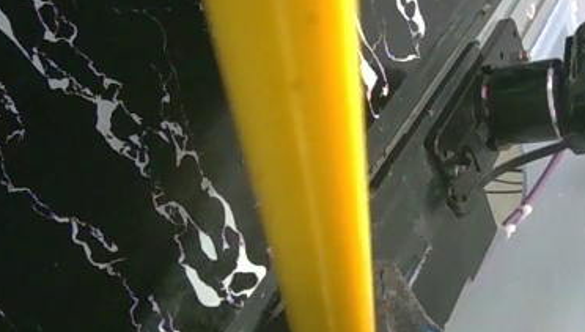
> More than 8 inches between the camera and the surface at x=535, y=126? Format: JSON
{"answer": true}
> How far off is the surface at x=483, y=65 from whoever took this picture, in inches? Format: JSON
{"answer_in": 20.8}
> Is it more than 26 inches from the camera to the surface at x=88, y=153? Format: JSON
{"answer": false}
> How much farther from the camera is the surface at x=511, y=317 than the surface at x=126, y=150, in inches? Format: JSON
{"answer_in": 10.7}
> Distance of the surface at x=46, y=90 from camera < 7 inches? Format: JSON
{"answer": false}
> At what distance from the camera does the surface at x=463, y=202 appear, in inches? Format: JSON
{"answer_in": 18.9}
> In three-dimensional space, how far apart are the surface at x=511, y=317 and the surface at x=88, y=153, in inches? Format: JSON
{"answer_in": 16.0}
